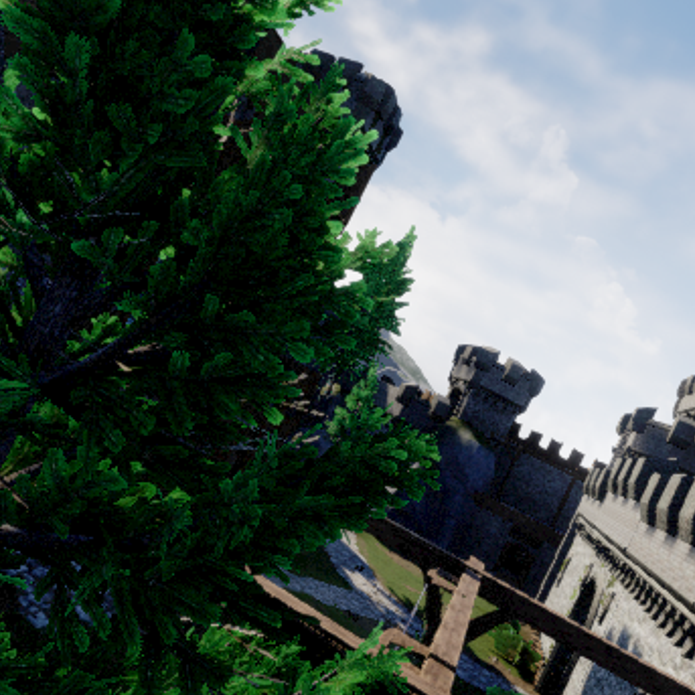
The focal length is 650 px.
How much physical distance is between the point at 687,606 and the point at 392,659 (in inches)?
677

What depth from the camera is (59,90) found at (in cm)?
198

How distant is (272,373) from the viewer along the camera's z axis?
1.96m

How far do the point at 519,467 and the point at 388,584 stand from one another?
2642cm

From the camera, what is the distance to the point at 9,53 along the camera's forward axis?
19268 millimetres

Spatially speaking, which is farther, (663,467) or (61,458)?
(663,467)

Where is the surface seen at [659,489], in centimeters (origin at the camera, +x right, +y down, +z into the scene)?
(1093, 498, 2337)

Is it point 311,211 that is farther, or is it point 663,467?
point 663,467

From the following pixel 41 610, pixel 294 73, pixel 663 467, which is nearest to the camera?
pixel 294 73

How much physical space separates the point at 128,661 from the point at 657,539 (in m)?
22.6

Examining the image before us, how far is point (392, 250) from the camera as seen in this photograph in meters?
3.07

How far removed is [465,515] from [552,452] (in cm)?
1250

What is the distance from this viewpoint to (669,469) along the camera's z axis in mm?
27034

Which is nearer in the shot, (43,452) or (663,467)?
(43,452)

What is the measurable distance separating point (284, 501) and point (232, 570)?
10.5 inches

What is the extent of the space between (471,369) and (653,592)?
39.9m

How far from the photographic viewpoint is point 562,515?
2322 inches

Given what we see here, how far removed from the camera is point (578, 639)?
973 cm

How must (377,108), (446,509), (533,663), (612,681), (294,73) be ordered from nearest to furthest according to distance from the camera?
1. (294,73)
2. (612,681)
3. (533,663)
4. (377,108)
5. (446,509)

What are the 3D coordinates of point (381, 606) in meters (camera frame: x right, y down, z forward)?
(1.69, 13.17, 33.30)

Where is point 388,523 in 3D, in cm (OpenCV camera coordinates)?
(64, 286, 1064)

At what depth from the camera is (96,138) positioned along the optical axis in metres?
2.06

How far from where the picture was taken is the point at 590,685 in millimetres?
23999
